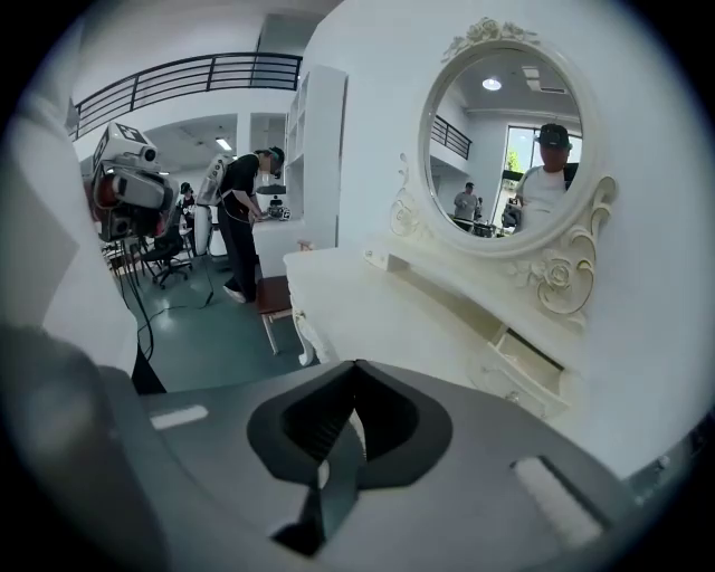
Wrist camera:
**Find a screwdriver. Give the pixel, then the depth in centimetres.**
Not in frame

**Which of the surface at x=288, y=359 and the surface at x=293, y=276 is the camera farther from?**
The surface at x=288, y=359

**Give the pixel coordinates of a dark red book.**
Not found

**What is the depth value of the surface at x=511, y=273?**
32.6cm

